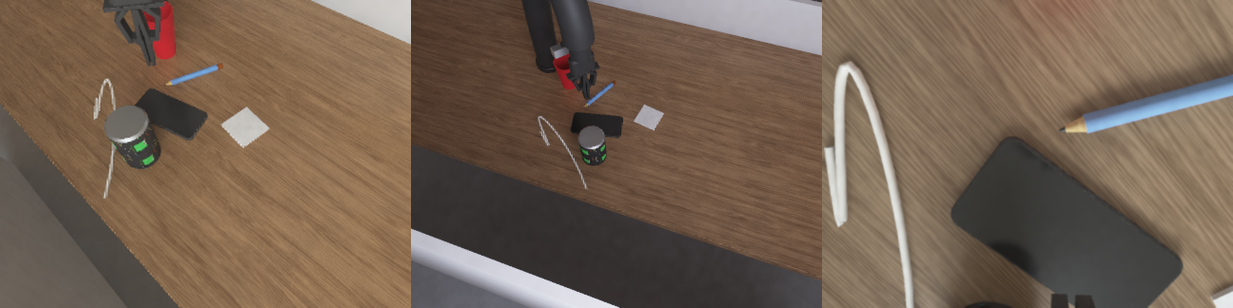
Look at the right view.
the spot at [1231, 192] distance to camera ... 9.2 inches
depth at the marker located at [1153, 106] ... 8.3 inches
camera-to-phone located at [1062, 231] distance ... 9.2 inches
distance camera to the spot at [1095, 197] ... 9.0 inches
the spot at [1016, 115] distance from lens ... 8.9 inches
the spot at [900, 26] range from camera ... 8.5 inches
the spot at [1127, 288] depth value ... 9.6 inches
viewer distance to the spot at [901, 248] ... 9.6 inches
